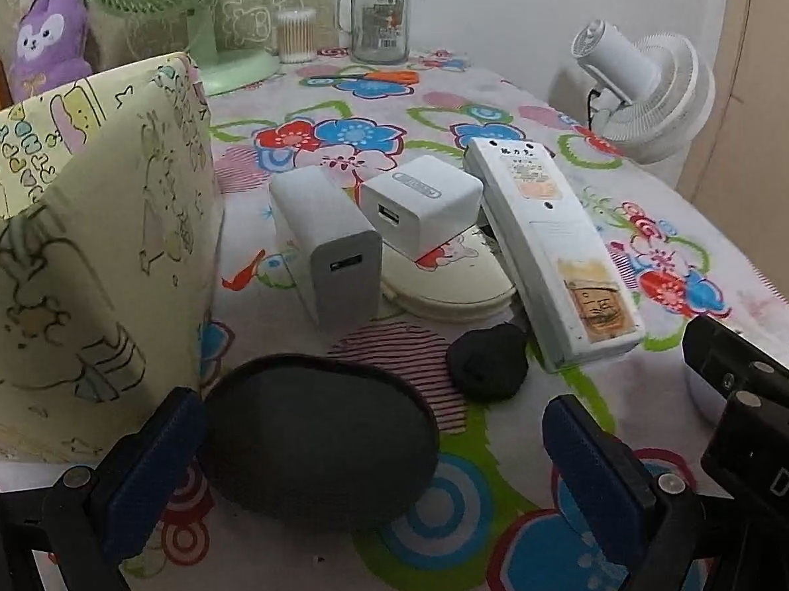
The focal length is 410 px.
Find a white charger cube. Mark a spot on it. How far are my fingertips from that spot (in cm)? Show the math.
Where the fingertips would meet: pixel (370, 381), depth: about 13.1 cm
White charger cube: pixel (421, 204), depth: about 17.0 cm
Forward = object depth - fingertip depth = 17.0 - 13.1 = 3.9 cm
Right of the fingertips: about 2.1 cm
Down from the fingertips: about -6.5 cm
Straight-line distance = sqrt(forward^2 + right^2 + down^2) = sqrt(3.9^2 + 2.1^2 + (-6.5)^2) = 7.9 cm
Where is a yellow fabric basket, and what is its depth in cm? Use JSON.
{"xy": [24, 270], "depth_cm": 5.7}
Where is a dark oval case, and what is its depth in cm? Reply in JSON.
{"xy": [318, 442], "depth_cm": 11.2}
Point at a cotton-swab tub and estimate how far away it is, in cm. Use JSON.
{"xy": [297, 35], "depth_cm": 48.0}
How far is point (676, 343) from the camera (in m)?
0.151
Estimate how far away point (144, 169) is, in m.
0.103
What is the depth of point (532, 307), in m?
0.156
